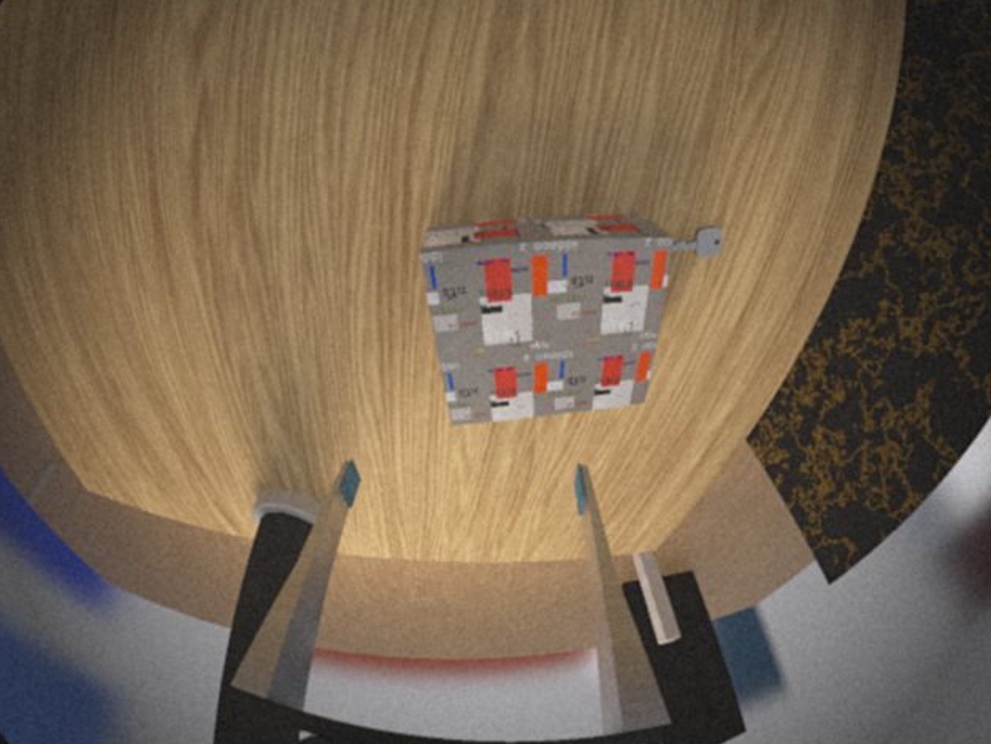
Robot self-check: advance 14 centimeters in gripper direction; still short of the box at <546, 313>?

No.

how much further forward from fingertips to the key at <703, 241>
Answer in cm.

Approx. 13 centimeters.

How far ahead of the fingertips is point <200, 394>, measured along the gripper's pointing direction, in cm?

Approx. 9 centimeters.

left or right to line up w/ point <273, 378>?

Left.

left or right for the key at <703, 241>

Right.

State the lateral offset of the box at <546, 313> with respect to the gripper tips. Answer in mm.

Right 35 millimeters.

